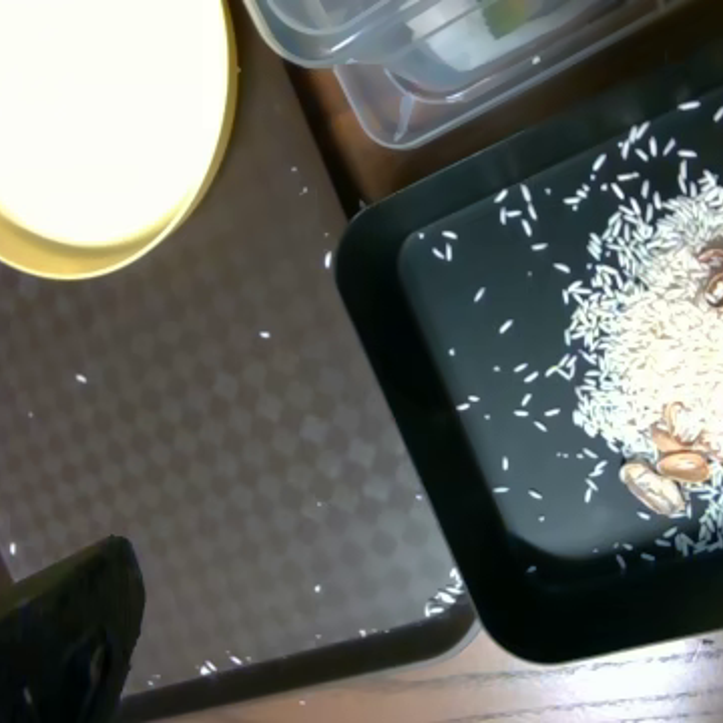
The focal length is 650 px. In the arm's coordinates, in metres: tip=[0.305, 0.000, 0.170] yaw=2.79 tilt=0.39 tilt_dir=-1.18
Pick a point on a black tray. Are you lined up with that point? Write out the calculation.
Black tray: pixel (573, 611)
Going straight down, the gripper lands at: (573, 382)
Error right in the image: about 0.004 m
Error up in the image: about -0.097 m
Image right, in the arm's axes = (cos(yaw), sin(yaw)) = (cos(2.79), sin(2.79)) = (-0.939, 0.344)
Image up, in the arm's axes = (-sin(yaw), cos(yaw)) = (-0.344, -0.939)
Move = error right * image right + error up * image up = 0.004 * (-0.939, 0.344) + (-0.097) * (-0.344, -0.939) = (0.030, 0.092) m
Goal = tip + move = (0.305, 0.000) + (0.030, 0.092) = (0.335, 0.092) m
Length of the move = sqrt(0.030^2 + 0.092^2) = 0.097 m
Lined up (within 0.02 m)? 0.097 >= 0.02, so no
